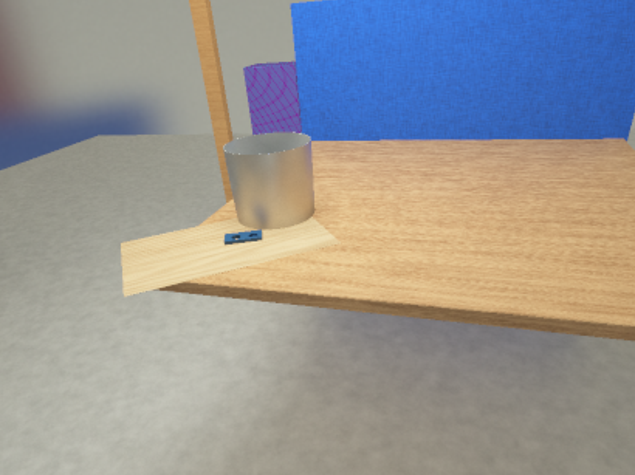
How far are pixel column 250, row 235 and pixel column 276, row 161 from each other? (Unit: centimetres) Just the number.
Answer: 17.9
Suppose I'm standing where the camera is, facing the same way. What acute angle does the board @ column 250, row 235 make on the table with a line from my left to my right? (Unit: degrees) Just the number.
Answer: 7
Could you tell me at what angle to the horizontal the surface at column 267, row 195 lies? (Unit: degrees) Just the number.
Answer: 88
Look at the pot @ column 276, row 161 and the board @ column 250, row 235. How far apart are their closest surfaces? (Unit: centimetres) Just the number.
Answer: 1.8
